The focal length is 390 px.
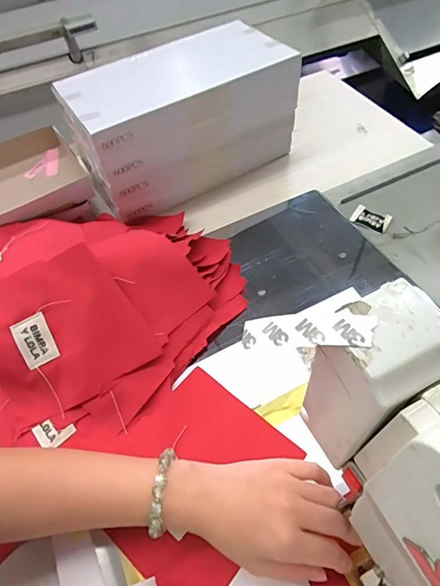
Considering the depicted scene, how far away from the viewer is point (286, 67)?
537mm

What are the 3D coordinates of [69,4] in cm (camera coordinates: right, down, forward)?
(-44.7, -85.8, 117.1)

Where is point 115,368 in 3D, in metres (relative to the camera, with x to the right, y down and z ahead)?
(-0.106, 0.077, 0.400)

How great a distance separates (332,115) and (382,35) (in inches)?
25.23

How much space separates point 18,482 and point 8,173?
509 mm

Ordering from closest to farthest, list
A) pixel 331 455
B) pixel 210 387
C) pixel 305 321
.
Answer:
pixel 305 321 < pixel 331 455 < pixel 210 387

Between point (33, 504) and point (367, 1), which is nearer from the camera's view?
point (33, 504)

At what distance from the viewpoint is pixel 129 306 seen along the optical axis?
421mm

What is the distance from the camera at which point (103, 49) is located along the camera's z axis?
1020 millimetres

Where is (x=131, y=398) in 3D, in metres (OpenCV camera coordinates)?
(-0.090, 0.107, 0.399)

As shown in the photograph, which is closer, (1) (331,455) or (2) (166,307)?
(1) (331,455)

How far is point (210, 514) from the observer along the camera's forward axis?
295 mm

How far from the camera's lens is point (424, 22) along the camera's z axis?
1.18 meters

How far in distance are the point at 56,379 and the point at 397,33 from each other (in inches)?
53.45

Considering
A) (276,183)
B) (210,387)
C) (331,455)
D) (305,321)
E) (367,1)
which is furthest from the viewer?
(367,1)

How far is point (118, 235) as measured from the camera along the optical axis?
470 millimetres

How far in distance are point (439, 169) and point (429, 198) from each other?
79 mm

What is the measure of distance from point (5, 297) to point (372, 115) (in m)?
0.67

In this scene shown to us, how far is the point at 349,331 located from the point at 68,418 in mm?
326

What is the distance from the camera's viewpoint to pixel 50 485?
0.972ft

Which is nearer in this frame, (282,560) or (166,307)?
(282,560)

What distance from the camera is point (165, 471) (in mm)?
313

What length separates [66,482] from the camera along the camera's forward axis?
0.30m
